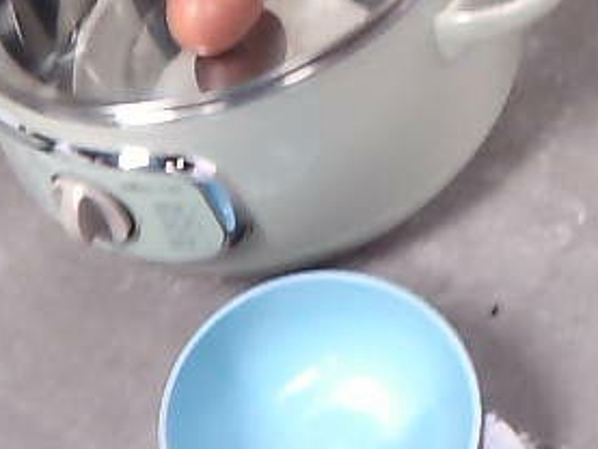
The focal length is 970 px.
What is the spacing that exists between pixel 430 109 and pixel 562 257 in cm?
9.7

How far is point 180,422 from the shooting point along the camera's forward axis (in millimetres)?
381

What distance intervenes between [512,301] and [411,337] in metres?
0.064

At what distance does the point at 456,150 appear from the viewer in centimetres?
42.2

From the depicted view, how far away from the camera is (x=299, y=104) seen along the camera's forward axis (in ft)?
1.153

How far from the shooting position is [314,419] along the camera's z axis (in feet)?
1.333

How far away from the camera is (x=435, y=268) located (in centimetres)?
44.5

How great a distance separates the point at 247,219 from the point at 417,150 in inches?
2.89

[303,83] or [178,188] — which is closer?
[303,83]

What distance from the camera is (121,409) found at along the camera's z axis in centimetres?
44.1

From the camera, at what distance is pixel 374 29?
0.348 meters

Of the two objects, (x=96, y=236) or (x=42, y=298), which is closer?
(x=96, y=236)

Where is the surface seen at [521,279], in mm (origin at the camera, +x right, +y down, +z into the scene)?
(94, 24, 434)

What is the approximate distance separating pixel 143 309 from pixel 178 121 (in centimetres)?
14.7

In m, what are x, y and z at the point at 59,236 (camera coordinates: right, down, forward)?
(-0.126, 0.006, 0.504)

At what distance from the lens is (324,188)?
0.388 m

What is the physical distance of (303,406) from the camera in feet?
1.341

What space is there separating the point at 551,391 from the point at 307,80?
163 millimetres

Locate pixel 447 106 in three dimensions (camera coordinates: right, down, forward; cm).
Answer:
(5.7, -4.6, 39.7)

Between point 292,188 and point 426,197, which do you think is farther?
point 426,197

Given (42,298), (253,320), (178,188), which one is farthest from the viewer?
(42,298)

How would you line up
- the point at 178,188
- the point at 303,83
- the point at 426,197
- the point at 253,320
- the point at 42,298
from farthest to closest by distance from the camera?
the point at 42,298
the point at 426,197
the point at 253,320
the point at 178,188
the point at 303,83

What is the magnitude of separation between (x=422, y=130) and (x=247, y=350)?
0.370ft
